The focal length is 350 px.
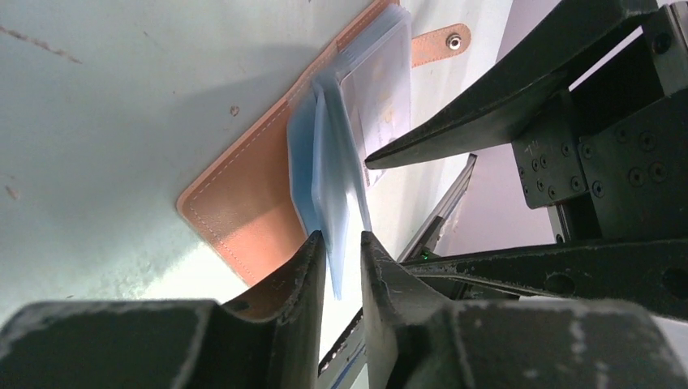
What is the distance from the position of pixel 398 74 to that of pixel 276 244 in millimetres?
124

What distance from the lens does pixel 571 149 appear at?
0.140m

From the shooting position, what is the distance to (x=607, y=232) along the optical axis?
0.421 feet

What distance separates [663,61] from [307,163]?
0.126 metres

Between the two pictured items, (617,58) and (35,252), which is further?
(617,58)

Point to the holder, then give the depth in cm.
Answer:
(243, 190), 14.0 cm

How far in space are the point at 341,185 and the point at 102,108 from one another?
0.102 m

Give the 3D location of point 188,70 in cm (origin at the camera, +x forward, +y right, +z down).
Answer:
(10.3, -4.7, -3.7)

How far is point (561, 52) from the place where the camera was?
0.115 meters

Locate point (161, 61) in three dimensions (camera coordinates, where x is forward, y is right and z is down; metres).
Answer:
(0.095, -0.051, -0.037)

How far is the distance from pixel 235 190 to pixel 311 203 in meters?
0.035

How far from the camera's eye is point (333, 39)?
6.30 inches

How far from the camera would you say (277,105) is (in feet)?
0.466

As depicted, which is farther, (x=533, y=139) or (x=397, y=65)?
(x=397, y=65)

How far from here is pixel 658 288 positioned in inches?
3.70

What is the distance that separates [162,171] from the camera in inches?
4.24

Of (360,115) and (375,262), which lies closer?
(375,262)

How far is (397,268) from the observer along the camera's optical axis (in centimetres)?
10.0
